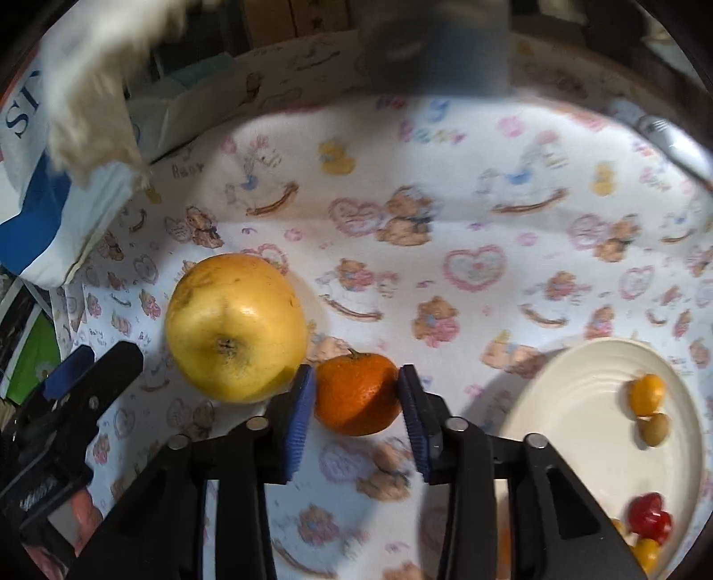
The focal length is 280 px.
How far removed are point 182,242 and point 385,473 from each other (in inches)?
8.01

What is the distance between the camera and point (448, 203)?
0.117 metres

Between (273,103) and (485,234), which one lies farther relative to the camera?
(273,103)

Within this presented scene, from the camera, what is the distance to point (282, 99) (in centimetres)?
15.9

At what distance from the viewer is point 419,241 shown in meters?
0.137

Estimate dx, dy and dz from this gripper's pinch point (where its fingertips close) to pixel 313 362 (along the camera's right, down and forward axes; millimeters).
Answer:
(-30, 5, 52)

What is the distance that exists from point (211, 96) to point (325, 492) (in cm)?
26.1

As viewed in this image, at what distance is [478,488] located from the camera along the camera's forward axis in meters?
0.048

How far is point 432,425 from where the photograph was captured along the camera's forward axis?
0.075 m

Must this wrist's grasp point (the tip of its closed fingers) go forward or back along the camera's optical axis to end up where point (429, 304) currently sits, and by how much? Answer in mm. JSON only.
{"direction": "forward", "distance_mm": 36}

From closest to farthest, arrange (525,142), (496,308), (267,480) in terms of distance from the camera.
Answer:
(267,480), (525,142), (496,308)

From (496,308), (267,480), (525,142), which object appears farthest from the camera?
(496,308)

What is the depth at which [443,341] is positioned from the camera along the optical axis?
0.564ft

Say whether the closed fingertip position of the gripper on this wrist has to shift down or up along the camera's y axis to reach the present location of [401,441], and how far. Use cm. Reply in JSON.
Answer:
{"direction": "down", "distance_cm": 4.2}

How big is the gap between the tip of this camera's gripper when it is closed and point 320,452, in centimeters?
5.6

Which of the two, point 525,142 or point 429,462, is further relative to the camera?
point 525,142

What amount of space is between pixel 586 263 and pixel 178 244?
27.7 centimetres

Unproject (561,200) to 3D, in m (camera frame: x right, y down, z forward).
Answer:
(0.099, -0.048, 0.098)

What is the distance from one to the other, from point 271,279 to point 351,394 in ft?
0.253

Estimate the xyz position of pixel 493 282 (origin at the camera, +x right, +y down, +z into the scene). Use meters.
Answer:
(0.079, -0.011, 0.145)

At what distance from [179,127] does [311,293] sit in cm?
14.3

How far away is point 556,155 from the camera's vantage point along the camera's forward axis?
0.274ft

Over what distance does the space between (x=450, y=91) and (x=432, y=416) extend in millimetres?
129

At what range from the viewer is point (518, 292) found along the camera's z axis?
145 millimetres

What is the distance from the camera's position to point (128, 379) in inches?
3.53

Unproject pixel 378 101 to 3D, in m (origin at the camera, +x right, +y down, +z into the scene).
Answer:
(0.009, -0.084, 0.093)

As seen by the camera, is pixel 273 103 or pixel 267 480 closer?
pixel 267 480
